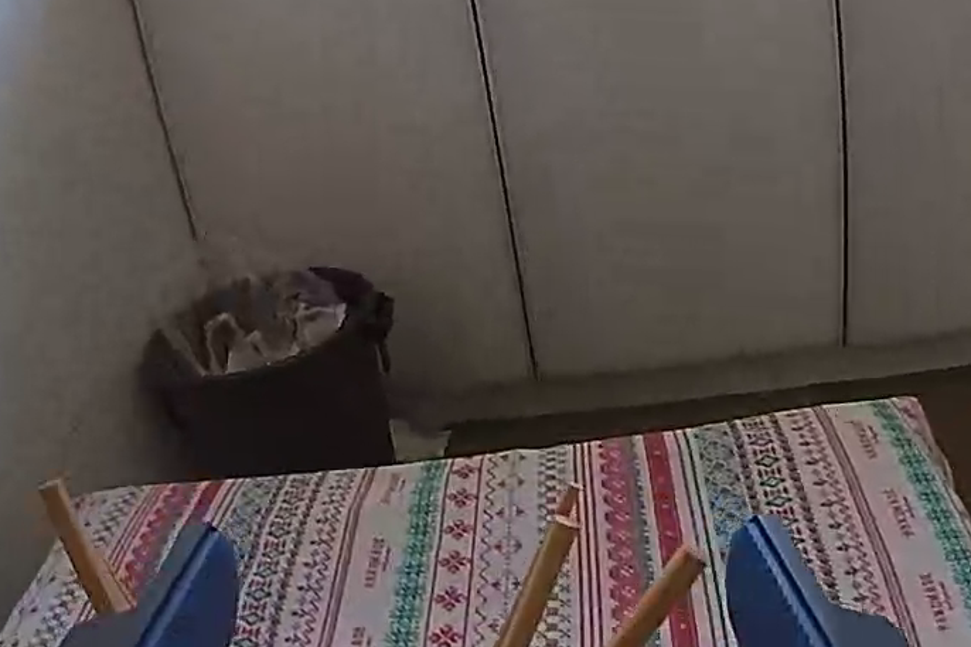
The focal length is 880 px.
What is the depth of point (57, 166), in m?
0.795
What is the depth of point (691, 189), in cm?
99.2
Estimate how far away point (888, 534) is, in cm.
45.6
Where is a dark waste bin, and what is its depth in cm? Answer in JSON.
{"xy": [306, 412], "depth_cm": 86.7}
